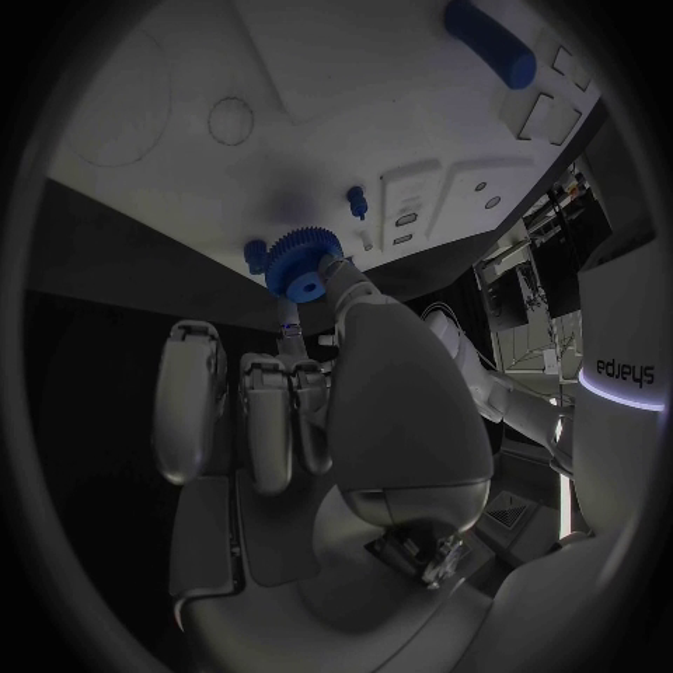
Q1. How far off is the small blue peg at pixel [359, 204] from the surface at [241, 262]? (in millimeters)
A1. 125 mm

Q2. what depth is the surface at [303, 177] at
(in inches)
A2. 4.4 in

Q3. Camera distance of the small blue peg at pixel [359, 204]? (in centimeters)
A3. 13.0 cm

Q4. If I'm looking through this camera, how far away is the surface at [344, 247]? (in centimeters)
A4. 21.4 cm

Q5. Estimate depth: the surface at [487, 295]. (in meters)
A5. 1.227 m

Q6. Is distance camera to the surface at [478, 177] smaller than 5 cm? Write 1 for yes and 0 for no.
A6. 0

